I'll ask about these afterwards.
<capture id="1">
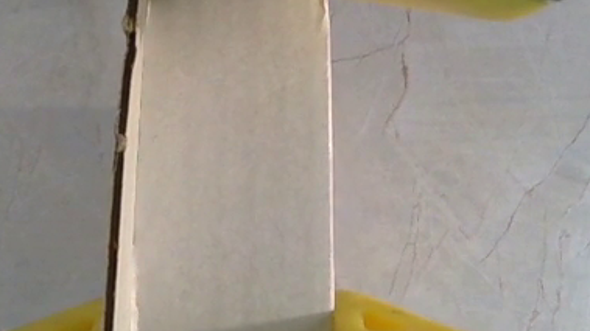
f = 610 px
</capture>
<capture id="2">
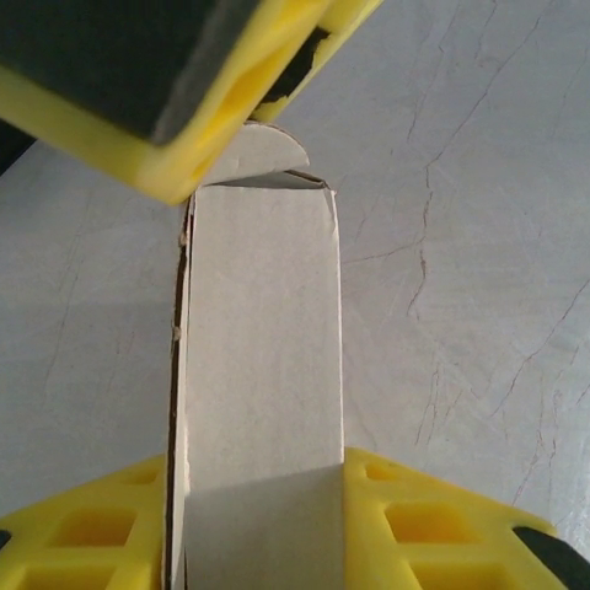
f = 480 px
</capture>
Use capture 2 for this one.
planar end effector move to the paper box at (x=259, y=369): Right by 0 millimetres and up by 26 millimetres.
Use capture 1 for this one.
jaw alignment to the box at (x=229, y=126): Right by 0 millimetres and up by 33 millimetres.
